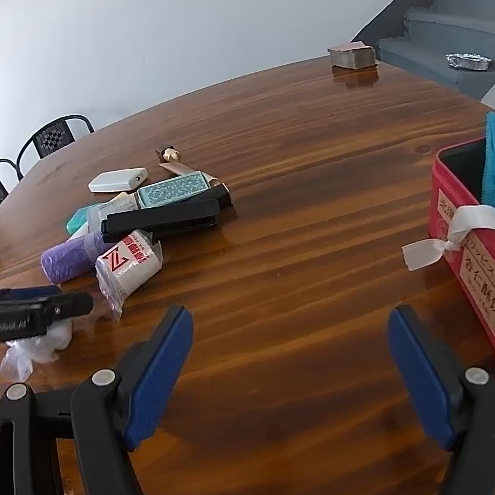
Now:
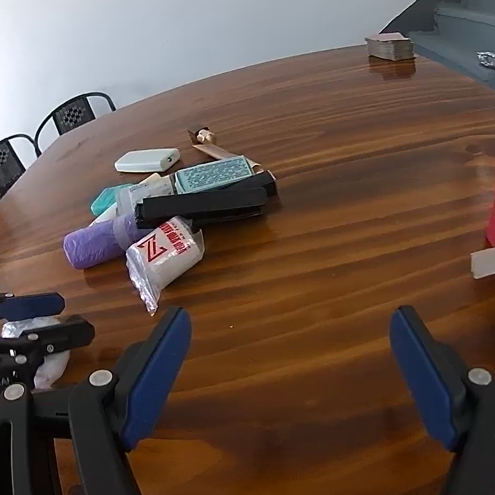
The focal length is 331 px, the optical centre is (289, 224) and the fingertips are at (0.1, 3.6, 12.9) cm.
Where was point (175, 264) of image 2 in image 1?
[136, 273]
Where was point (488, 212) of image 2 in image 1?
[429, 207]
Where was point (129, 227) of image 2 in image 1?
[98, 242]
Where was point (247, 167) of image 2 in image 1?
[203, 181]
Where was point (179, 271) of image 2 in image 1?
[141, 279]
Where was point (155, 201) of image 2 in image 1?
[118, 217]
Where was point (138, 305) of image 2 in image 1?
[108, 312]
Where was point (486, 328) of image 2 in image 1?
[431, 317]
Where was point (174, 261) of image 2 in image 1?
[135, 270]
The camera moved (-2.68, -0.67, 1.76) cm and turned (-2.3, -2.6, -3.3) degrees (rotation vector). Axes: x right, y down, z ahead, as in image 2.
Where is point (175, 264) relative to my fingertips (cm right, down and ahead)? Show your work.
Match in image 1: (136, 273)
Lens distortion: too large to triangulate
Depth by eye ≈ 21.5 cm
Right of the camera ≈ -7.8 cm
Down from the camera ≈ 2.7 cm
Offset = (right, down, depth) − fingertips = (-7.8, 2.7, 21.5) − (0.1, 3.6, 12.9) = (-7.9, -0.9, 8.6) cm
Between the fingers? no
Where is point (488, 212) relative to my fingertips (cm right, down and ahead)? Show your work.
Match in image 1: (429, 207)
Lens distortion: too large to triangulate
Depth by eye ≈ 22.1 cm
Right of the camera ≈ 15.4 cm
Down from the camera ≈ -0.9 cm
Offset = (right, down, depth) − fingertips = (15.4, -0.9, 22.1) − (0.1, 3.6, 12.9) = (15.3, -4.5, 9.2) cm
Between the fingers? no
